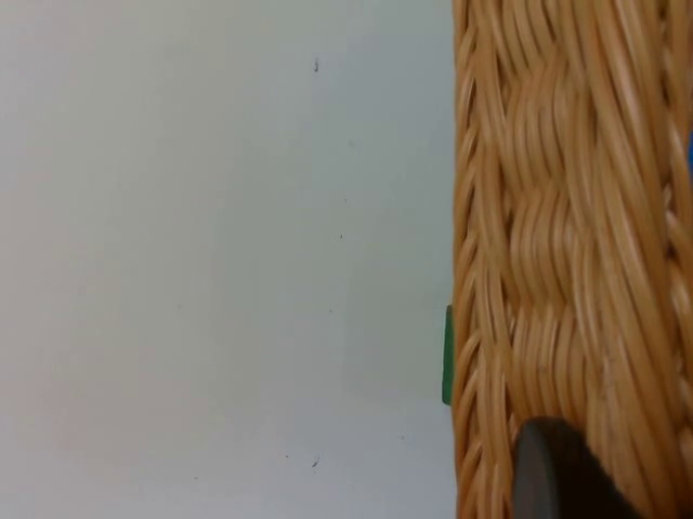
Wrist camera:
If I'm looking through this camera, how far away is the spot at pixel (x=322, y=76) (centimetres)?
31.6 centimetres
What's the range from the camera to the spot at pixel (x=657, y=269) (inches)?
3.8 inches
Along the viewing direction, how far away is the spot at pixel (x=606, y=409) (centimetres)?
10.0 centimetres
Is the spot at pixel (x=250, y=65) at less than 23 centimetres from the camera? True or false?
false
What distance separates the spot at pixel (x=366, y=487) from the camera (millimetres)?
312 millimetres
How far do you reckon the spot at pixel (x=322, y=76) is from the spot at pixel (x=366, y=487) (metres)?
0.195 metres
